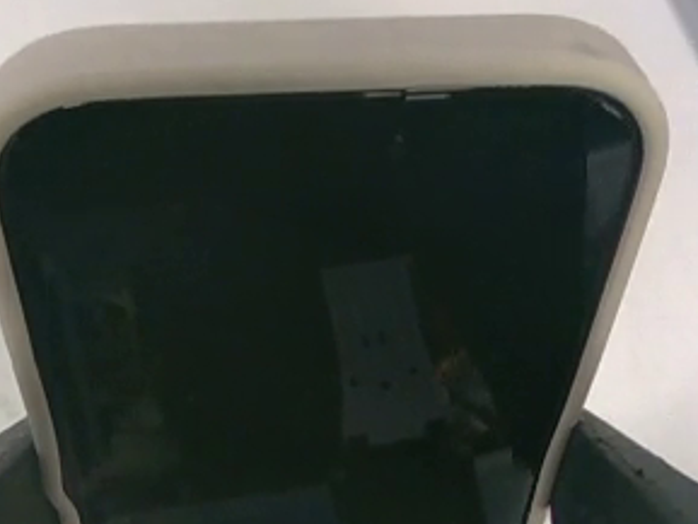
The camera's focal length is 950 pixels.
Could you estimate how far the spot at pixel (547, 216) is from the camera? In metres, please. Format: JSON -> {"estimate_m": 0.109}
Which is the more distant of the spot at pixel (83, 428) and the spot at pixel (92, 18)? Format: JSON -> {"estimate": "spot at pixel (92, 18)"}
Which sits closer to the camera, the spot at pixel (358, 242) or the spot at pixel (576, 411), in this frame? Format: JSON -> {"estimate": "spot at pixel (358, 242)"}
Please estimate how far the spot at pixel (576, 411) lies from the spot at pixel (92, 18). In metres, please. Format: JSON -> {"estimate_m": 0.293}
Give me the depth of the spot at pixel (433, 25). In metres, please. Format: JSON -> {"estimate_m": 0.103}
Give me the depth of the spot at pixel (225, 242). In metres, please. Format: JSON -> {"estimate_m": 0.107}
Say how far the spot at pixel (83, 428) is from the spot at pixel (547, 216). In metres, please. Format: JSON -> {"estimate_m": 0.065}
